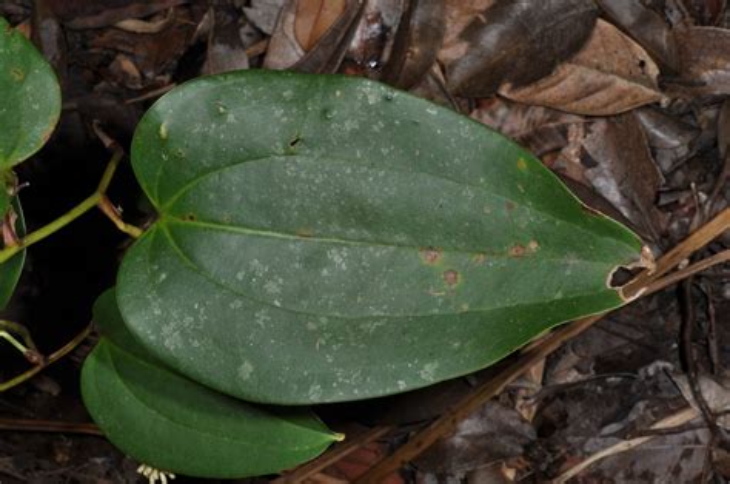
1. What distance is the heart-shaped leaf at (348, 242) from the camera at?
About 40.3 cm.
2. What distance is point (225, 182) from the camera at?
About 40.6 cm.
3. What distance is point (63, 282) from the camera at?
About 50.9 cm.
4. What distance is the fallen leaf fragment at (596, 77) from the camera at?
About 51.5 cm.
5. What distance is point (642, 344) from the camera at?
About 52.3 cm.
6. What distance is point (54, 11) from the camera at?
About 51.2 cm.
